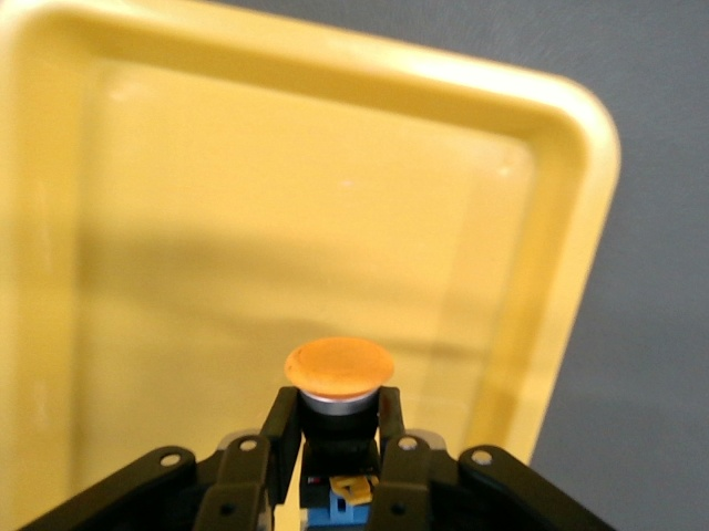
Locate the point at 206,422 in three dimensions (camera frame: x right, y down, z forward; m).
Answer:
(-0.084, 0.086, 0.237)

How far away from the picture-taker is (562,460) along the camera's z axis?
0.808 feet

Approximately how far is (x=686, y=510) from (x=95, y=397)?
0.348 metres

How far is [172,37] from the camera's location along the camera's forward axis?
0.177 m

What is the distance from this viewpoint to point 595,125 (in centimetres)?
17.8

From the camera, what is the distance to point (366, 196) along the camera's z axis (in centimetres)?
21.1

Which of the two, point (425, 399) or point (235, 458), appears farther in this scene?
point (425, 399)

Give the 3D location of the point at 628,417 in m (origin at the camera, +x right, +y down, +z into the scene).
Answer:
(0.154, 0.085, 0.241)

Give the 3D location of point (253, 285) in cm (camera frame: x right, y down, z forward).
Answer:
(-5.4, 1.0, 22.0)

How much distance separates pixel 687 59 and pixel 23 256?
1.048 feet

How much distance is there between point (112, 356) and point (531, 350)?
215mm

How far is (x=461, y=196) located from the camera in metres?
0.211

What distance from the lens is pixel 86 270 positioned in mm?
217

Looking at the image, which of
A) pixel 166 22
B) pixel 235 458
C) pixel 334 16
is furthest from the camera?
pixel 334 16

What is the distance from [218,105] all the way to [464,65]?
113 millimetres

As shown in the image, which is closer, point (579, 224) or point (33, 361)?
point (579, 224)

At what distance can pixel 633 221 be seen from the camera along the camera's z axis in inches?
8.52

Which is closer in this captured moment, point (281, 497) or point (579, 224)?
point (281, 497)

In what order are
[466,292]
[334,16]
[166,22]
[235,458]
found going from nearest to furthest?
[235,458], [166,22], [334,16], [466,292]

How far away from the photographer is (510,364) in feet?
0.702

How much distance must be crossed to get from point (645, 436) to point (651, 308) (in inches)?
3.05

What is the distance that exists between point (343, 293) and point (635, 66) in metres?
0.177

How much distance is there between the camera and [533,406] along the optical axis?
0.669 feet
